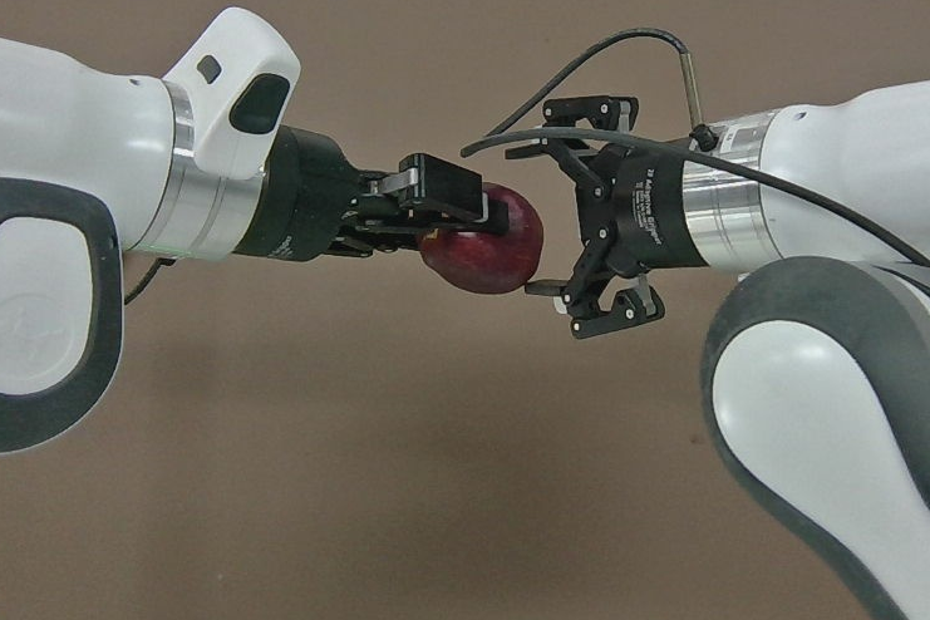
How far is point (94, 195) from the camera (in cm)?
38.1
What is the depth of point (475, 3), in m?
0.91
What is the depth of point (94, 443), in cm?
82.8
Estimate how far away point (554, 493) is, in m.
0.85
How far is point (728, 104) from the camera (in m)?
0.90
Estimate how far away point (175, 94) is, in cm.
41.9
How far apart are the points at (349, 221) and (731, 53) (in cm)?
52.3
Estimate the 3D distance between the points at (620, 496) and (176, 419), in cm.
44.2
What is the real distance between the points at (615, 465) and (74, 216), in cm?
61.0
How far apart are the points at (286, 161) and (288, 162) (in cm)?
0.1
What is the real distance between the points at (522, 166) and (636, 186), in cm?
40.9
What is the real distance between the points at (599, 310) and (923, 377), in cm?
26.7
